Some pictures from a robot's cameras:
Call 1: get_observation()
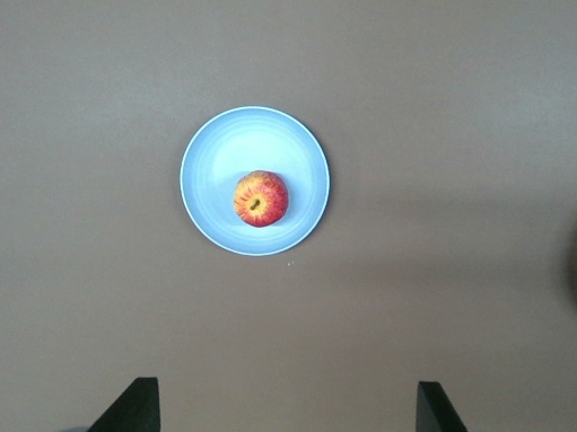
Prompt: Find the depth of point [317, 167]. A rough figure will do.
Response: I'd say 59 cm.

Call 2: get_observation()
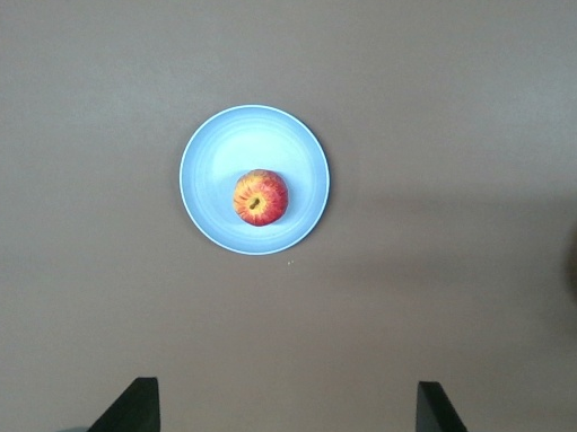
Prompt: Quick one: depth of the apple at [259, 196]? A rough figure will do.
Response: Somewhere near 55 cm.

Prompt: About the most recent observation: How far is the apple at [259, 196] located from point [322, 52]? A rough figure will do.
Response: I'd say 21 cm.

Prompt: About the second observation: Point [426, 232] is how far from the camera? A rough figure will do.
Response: That's 61 cm.

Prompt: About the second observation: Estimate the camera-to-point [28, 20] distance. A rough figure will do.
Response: About 60 cm from the camera.

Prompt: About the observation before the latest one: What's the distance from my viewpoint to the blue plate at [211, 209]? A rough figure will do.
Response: 62 cm.

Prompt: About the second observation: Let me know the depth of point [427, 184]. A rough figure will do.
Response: It's 60 cm away.

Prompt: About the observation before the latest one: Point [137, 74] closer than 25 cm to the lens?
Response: No.

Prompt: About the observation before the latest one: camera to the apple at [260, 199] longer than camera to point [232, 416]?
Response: No.

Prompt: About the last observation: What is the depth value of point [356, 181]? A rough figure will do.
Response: It's roughly 61 cm from the lens.

